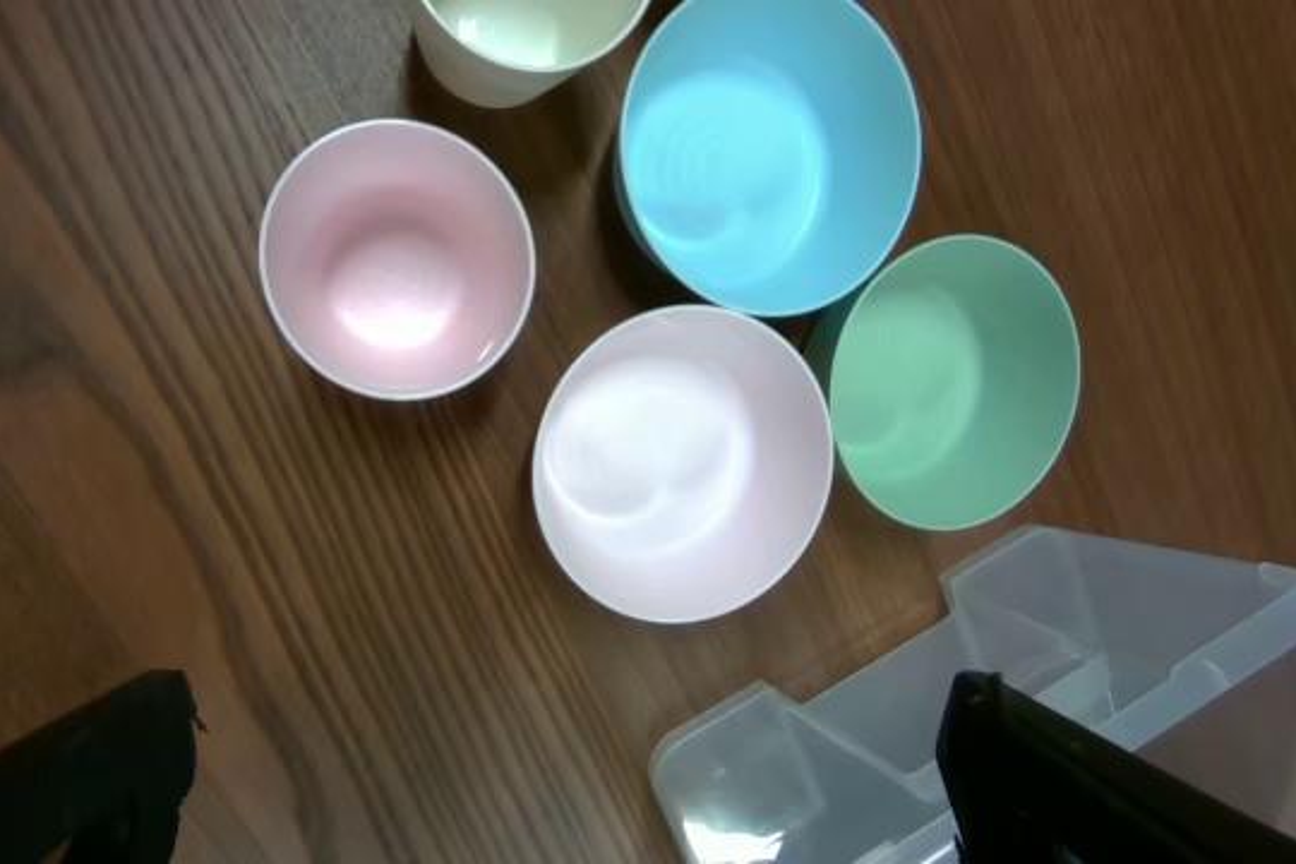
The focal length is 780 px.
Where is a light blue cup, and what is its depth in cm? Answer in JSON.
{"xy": [771, 140], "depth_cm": 32.4}
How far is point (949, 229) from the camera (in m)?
0.355
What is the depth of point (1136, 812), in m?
0.063
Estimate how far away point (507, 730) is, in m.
0.335
